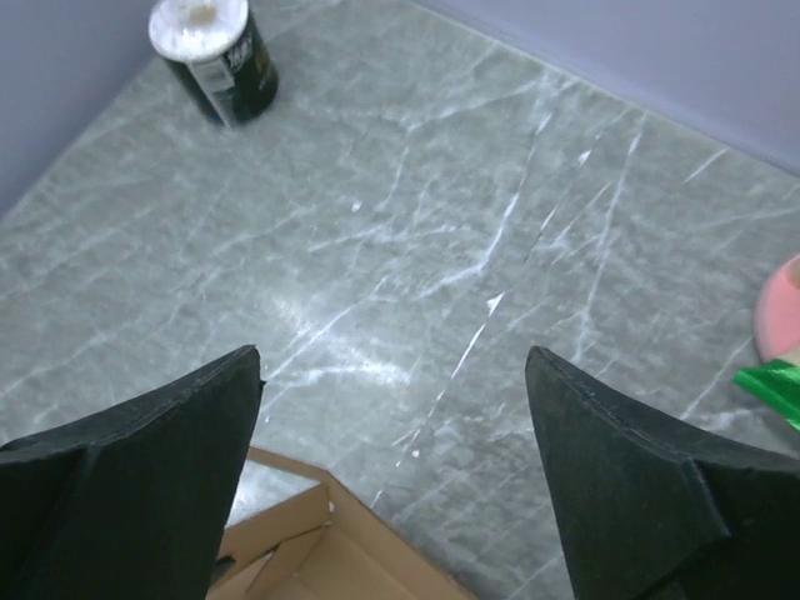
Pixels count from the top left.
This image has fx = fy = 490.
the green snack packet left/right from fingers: right by 304 millimetres
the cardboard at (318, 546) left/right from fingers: left by 73 millimetres
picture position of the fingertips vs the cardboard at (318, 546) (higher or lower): higher
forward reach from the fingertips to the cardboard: 23 millimetres
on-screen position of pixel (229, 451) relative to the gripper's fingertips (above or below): below
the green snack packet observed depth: 401 millimetres
